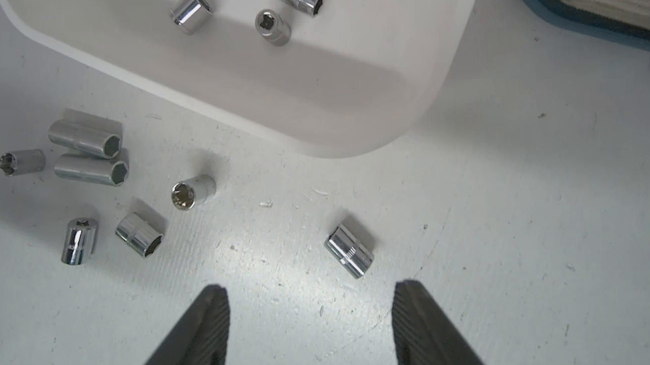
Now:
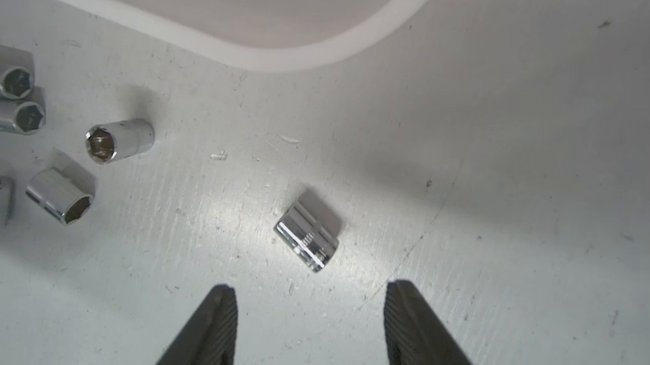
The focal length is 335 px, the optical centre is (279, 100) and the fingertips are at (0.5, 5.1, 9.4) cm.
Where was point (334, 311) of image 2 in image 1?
[355, 328]
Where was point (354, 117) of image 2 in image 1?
[369, 176]
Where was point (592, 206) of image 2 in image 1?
[543, 245]
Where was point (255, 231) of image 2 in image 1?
[293, 264]
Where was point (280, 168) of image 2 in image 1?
[313, 214]
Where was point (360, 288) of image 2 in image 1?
[376, 309]
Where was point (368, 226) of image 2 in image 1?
[380, 259]
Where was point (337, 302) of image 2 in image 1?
[357, 321]
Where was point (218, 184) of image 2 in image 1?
[265, 226]
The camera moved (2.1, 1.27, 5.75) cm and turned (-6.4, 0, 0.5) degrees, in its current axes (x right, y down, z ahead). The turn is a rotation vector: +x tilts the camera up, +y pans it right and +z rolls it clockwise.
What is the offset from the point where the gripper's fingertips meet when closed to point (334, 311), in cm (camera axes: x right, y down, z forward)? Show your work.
Match in image 1: (355, 328)
Lens distortion: small, but non-square pixels can throw off triangulation
Depth by eye ≈ 15.3 cm
Right of the camera ≈ 2.5 cm
Down from the camera ≈ 9.0 cm
Offset = (right, down, depth) - fingertips = (2.5, 9.0, 15.3) - (0.5, 5.1, 9.4) = (2.0, 3.9, 5.9) cm
Between the fingers? no
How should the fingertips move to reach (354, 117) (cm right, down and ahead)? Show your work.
Match in image 1: (369, 176)
Lens distortion: small, but non-square pixels can throw off triangulation
Depth by eye ≈ 14.5 cm
Right of the camera = (x - centre x) · depth / focal length = (354 - 279) · 14.5 / 335 = 3.2 cm
Down from the camera = (y - centre y) · depth / focal length = (117 - 100) · 14.5 / 335 = 0.7 cm
Offset = (right, down, depth) - fingertips = (3.2, 0.7, 14.5) - (0.5, 5.1, 9.4) = (2.7, -4.4, 5.1) cm
Between the fingers? no
